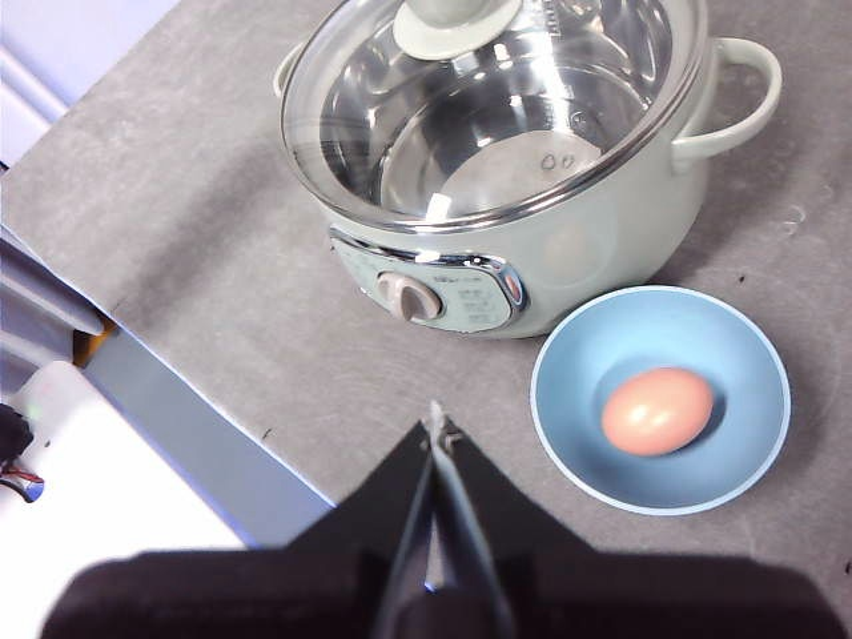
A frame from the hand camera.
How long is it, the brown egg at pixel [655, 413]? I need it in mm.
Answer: 61 mm
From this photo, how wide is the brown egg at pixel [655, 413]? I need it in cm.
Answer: 4.3 cm
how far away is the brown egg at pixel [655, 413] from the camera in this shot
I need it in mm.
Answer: 312 mm
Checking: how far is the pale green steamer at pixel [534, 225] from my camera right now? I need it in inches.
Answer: 11.3 in
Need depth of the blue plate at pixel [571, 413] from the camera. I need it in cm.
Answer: 34.2 cm
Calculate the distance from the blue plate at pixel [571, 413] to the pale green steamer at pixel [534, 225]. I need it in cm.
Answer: 11.7 cm
